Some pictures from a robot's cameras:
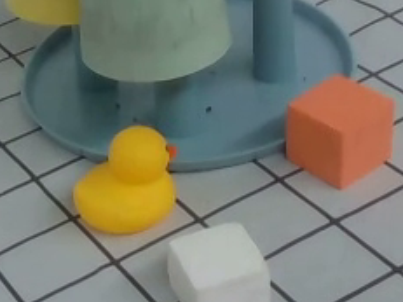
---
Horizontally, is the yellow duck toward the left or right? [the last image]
left
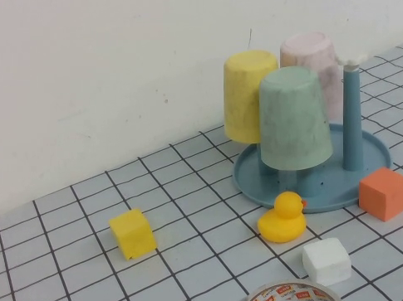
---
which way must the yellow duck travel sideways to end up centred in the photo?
left
